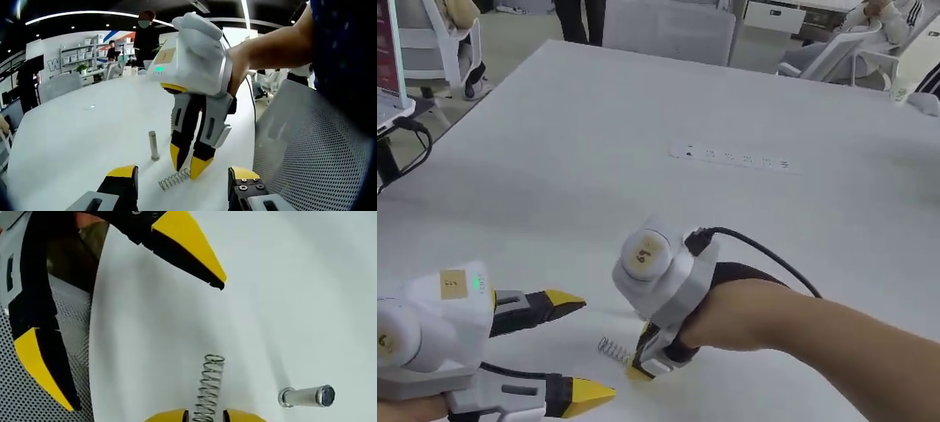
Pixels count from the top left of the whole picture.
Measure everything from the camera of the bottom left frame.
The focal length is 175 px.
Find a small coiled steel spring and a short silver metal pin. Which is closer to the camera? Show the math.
Small coiled steel spring: at (210, 388), depth ~ 12.9 cm
Short silver metal pin: at (307, 396), depth ~ 8.0 cm
Comparison: 8.0 < 12.9
Closer to the camera: short silver metal pin
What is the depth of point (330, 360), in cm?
12.5
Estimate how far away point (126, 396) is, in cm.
13.1
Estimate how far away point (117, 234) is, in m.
0.22
